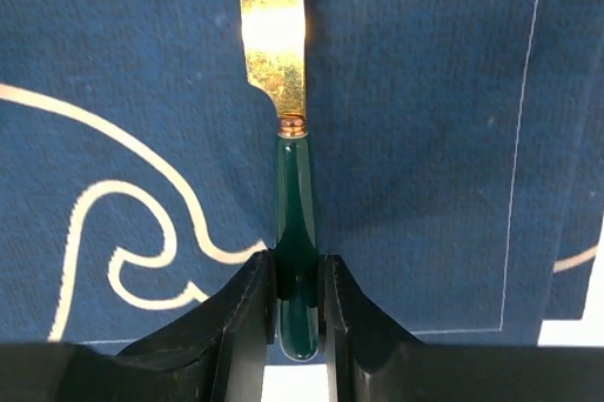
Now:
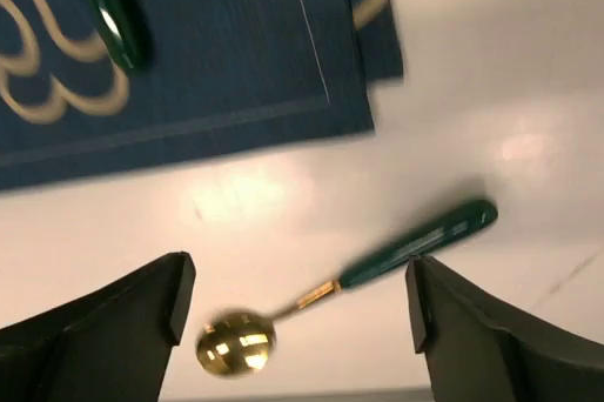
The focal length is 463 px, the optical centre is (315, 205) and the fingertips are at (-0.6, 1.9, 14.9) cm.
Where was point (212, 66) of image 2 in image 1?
[384, 286]
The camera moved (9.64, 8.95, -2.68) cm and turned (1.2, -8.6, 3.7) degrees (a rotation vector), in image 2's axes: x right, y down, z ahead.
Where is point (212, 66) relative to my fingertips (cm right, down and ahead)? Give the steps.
Same point in image 1: (384, 286)
Lens distortion: small
Corrected for the turn = (384, 286) rotated by (-1.2, 8.6, -3.7) degrees = (463, 292)
Shift in x = 463 - 212 = 251 px
Pixels from centre = 463 - 315 = 148 px
Depth = (focal length · move right - pixels from centre · move ahead) / shift = (463 · 9.64 - 148 · (-2.68)) / 251 = (4463.32 - (-396.64)) / 251 = 4859.96 / 251 = 19.4 cm
Right of the camera = (x - centre x) · depth / focal length = (212 - 315) · 19.4 / 463 = -4.3 cm
Down from the camera = (y - centre y) · depth / focal length = (66 - 205) · 19.4 / 463 = -5.8 cm
From the fingertips = (right, down, depth) - fingertips = (-4.3, -5.8, 19.4) - (-0.6, 1.9, 14.9) = (-3.7, -7.7, 4.5) cm
Between the fingers? no
